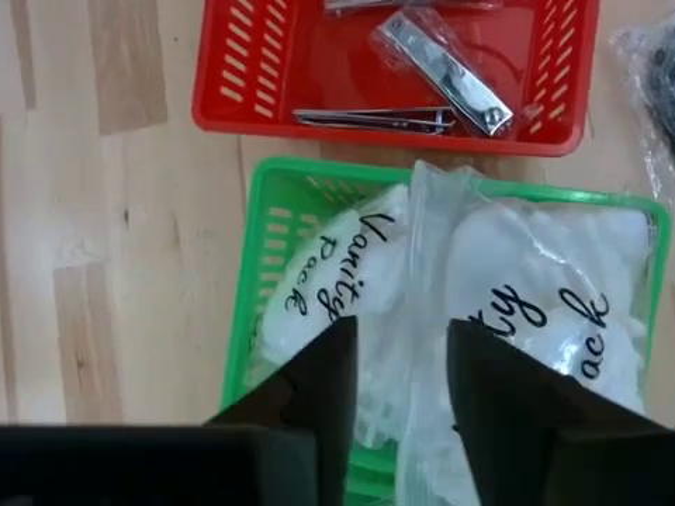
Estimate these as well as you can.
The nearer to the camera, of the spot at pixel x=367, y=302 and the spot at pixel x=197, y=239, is the spot at pixel x=367, y=302.
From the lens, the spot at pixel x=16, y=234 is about 29.3 cm away.
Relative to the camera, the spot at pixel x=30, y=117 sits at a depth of 29.0 cm.
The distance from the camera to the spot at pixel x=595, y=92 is 20.2 cm.
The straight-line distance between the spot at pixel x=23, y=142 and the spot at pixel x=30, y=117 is 1.6 cm.
